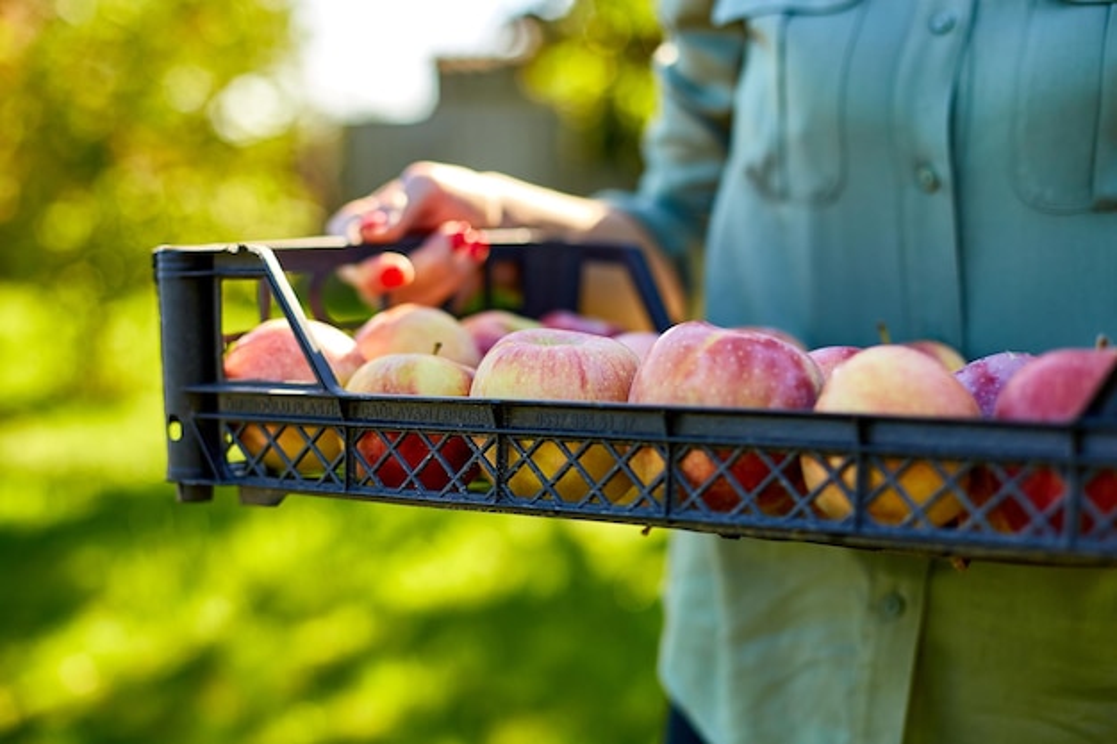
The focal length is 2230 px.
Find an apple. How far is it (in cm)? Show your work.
Location: (727, 388)
Endpoints: (703, 322), (761, 511)
Apparent size = √((761 − 703)² + (511 − 322)²) = 198 px
Real size ≈ 7.6 cm
Depth = focal length × real size / apparent size = 2230 × 7.6 / 198 = 85.6 cm
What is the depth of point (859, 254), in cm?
111.2
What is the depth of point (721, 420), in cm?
80.3
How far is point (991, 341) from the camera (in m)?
1.05
